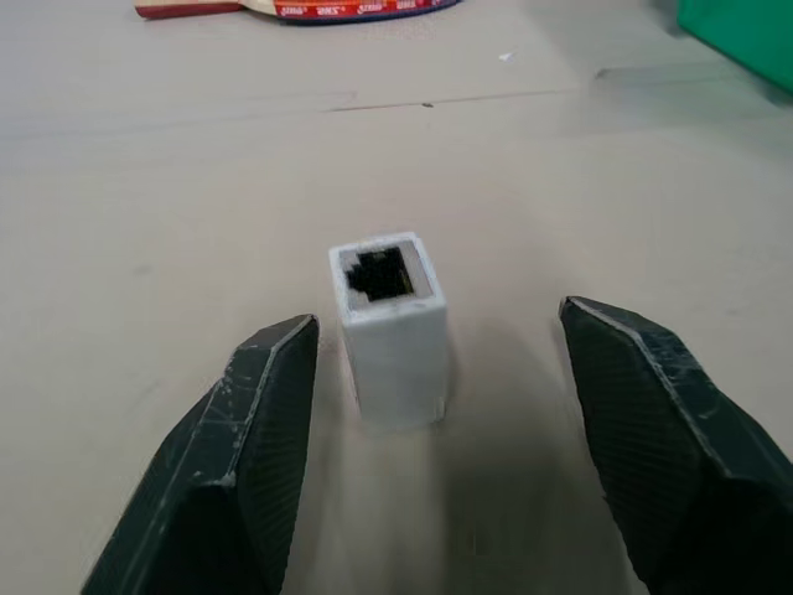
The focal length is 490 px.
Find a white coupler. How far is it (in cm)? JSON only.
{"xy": [393, 325], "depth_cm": 8.4}
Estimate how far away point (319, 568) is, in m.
0.083
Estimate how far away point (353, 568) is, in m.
0.083
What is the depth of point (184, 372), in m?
0.113
